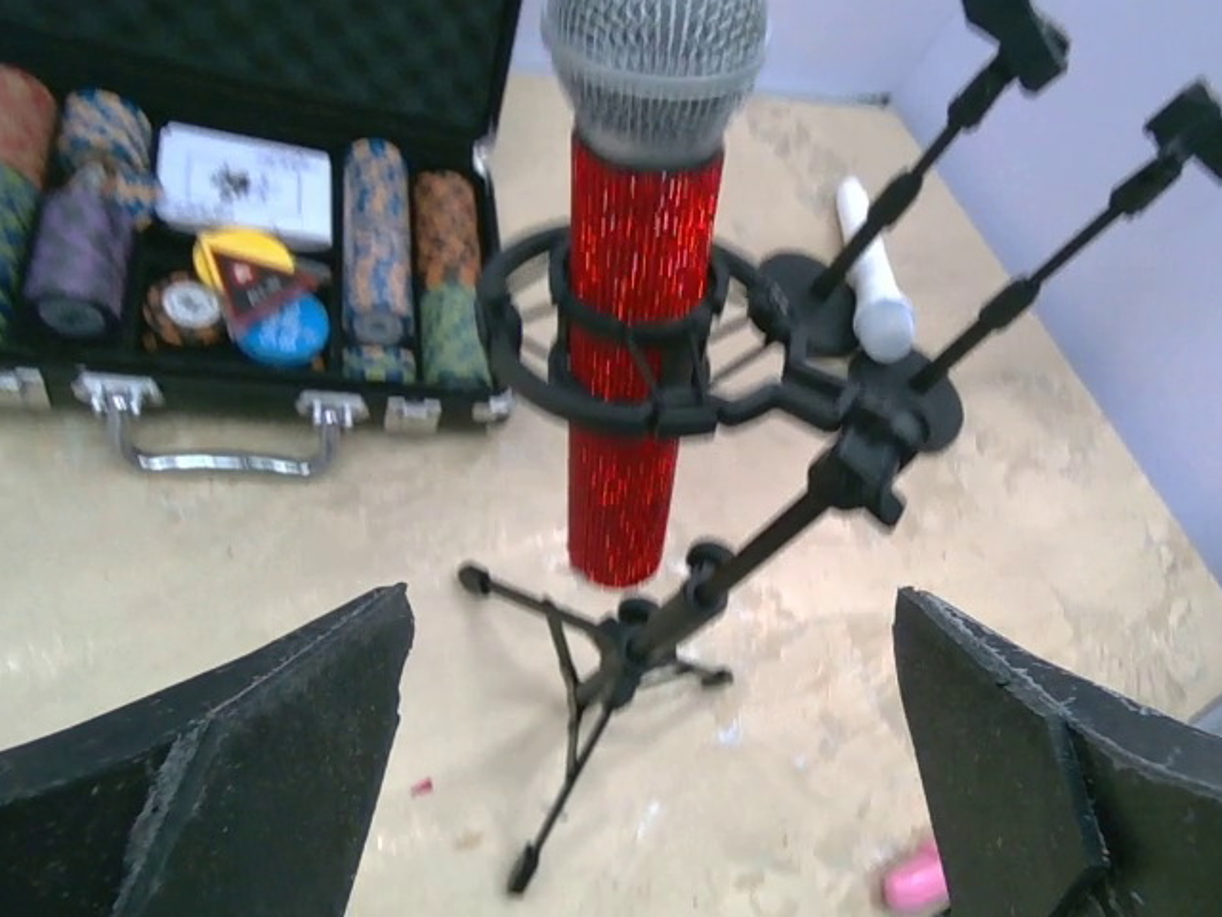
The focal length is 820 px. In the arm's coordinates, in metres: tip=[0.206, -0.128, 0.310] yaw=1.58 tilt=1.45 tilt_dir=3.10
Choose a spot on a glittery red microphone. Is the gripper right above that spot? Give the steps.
Glittery red microphone: pixel (657, 58)
Where the gripper would land: (406, 853)
Gap right in the image ≈ -0.018 m, ignoring height (the point only appears right of the landing spot because of the viewpoint)
Gap up in the image ≈ 0.102 m
Image right, in the arm's axes = (cos(yaw), sin(yaw)) = (cos(1.58), sin(1.58)) = (-0.009, 1.000)
Image up, in the arm's axes = (-sin(yaw), cos(yaw)) = (-1.000, -0.009)
Move = gap right × image right + gap up × image up = -0.018 × (-0.009, 1.000) + 0.102 × (-1.000, -0.009) = (-0.102, -0.019) m
Target = tip + move = (0.206, -0.128) + (-0.102, -0.019) = (0.104, -0.147) m
Distance to move = √((-0.102)² + (-0.019)²) = 0.104 m
Lined up (within 0.02 m)? 0.104 ≥ 0.02, so no
